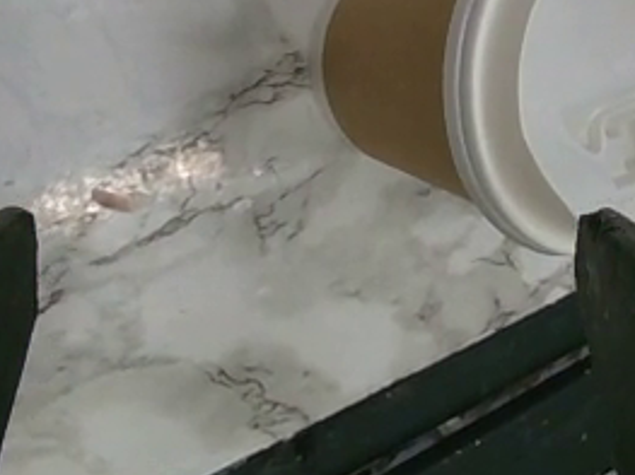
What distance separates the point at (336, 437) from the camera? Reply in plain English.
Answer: 13 inches or so.
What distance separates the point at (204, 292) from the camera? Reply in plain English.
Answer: 11 inches or so.
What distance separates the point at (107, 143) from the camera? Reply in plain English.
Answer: 10 inches or so.
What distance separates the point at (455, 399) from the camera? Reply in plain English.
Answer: 14 inches or so.
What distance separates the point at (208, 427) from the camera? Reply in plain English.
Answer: 12 inches or so.
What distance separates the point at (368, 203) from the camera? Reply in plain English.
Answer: 12 inches or so.
